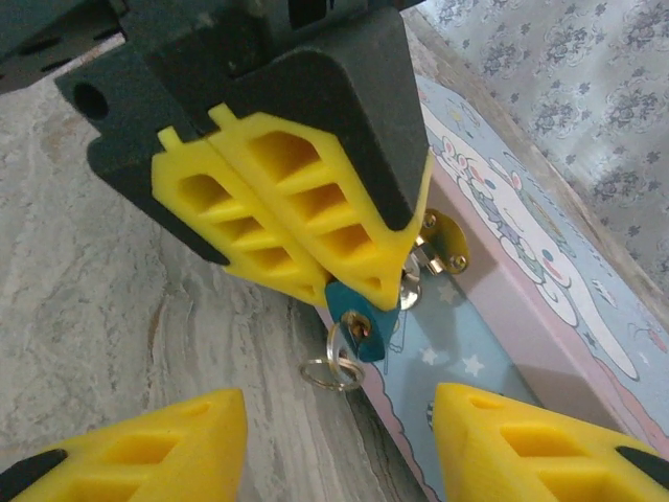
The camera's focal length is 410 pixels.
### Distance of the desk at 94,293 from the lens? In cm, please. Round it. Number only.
14

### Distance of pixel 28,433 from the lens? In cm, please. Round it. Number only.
11

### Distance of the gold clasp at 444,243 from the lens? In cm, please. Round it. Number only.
12

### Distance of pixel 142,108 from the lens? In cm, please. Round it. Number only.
6

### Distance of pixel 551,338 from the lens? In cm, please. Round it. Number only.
11

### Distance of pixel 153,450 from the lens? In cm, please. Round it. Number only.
7

